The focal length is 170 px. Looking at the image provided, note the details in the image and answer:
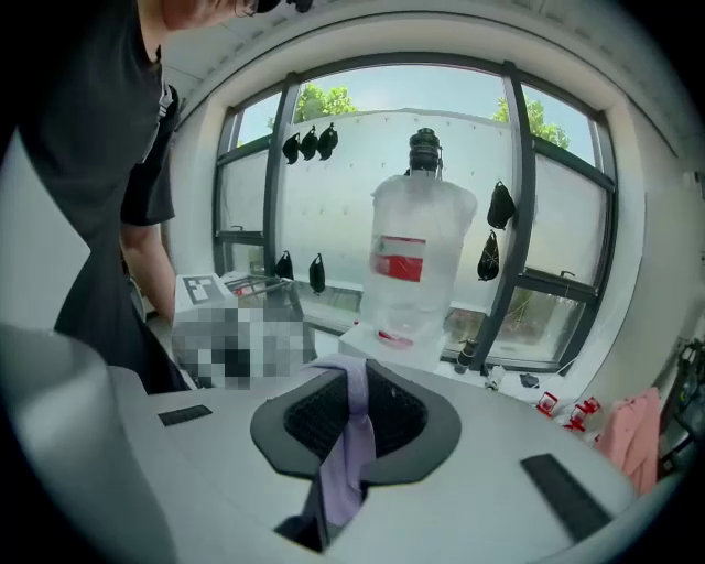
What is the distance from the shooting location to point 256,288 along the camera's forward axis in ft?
2.646

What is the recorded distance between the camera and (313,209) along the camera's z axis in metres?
1.114

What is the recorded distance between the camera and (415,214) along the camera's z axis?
1.156ft

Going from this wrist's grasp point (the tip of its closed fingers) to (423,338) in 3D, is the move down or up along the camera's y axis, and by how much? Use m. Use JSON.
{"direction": "down", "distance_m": 0.108}

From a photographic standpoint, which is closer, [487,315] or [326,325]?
[487,315]

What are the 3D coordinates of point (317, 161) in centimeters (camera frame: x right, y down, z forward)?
(-31.2, -83.8, 100.8)

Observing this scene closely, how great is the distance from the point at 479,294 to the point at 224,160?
251.7 cm

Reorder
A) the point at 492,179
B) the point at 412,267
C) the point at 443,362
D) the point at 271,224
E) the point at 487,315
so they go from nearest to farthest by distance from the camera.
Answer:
the point at 412,267
the point at 492,179
the point at 487,315
the point at 443,362
the point at 271,224

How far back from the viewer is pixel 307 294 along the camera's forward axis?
1339 mm

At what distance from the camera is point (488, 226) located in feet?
2.659

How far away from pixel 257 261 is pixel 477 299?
1813mm

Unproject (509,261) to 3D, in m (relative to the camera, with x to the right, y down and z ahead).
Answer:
(0.835, -0.106, 0.760)

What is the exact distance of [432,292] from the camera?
381mm

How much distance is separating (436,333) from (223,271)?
85.93 inches

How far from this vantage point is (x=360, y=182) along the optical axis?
0.971m

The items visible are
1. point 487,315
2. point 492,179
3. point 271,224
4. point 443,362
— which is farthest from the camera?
point 271,224

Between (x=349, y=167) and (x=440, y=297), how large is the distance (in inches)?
39.49

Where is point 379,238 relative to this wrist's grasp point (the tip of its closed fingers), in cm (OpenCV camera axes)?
(5.2, -16.1, 31.5)

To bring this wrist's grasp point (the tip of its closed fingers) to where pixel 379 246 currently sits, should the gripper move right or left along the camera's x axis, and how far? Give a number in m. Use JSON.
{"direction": "right", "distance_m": 0.052}

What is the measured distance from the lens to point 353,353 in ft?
1.599

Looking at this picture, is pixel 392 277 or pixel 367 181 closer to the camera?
pixel 392 277

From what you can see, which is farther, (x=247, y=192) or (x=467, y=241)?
(x=247, y=192)

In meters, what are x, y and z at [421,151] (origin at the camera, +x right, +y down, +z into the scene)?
(0.159, -0.347, 0.369)

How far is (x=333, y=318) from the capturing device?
1322 millimetres

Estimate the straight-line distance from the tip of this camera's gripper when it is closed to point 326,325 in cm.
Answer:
124.9

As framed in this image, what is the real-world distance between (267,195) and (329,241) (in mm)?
625

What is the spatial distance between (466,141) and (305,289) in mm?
1529
